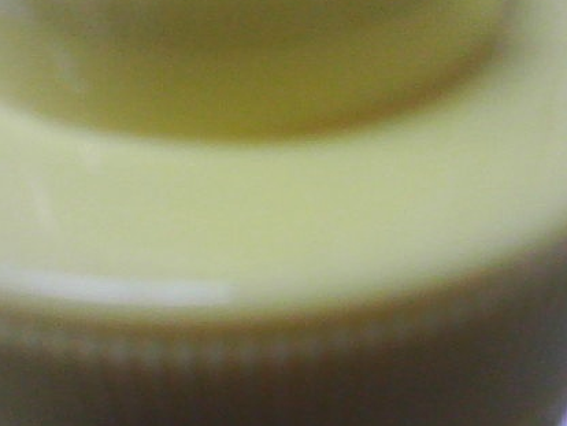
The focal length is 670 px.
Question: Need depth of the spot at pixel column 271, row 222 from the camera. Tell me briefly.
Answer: The z-distance from the camera to the spot at pixel column 271, row 222 is 10.7cm.

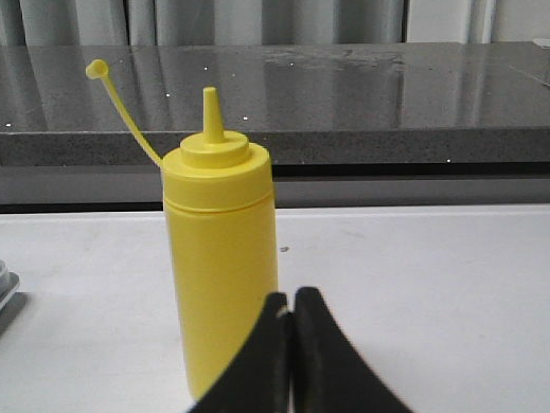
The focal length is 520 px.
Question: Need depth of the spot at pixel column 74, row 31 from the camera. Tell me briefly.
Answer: The z-distance from the camera to the spot at pixel column 74, row 31 is 116.8cm.

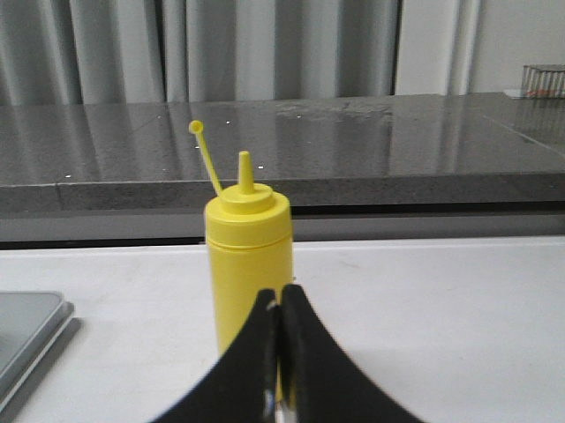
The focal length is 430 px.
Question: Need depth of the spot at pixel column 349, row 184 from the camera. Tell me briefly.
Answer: The z-distance from the camera to the spot at pixel column 349, row 184 is 54.2cm.

